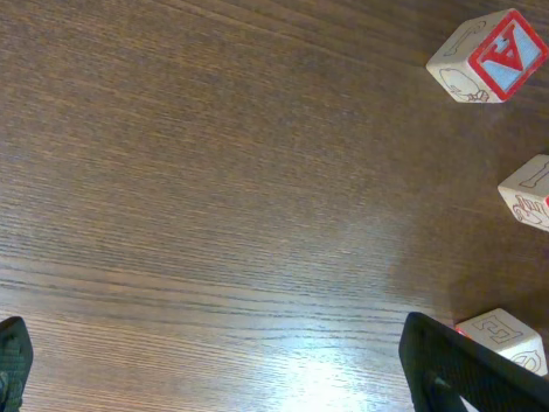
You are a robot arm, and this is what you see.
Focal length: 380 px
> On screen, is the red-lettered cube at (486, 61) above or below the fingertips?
Above.
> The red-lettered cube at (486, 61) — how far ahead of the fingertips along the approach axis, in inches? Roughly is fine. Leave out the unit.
4
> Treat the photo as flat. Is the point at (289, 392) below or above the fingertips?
Below.
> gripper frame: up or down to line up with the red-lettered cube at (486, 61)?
up
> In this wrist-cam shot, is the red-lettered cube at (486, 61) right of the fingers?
Yes.
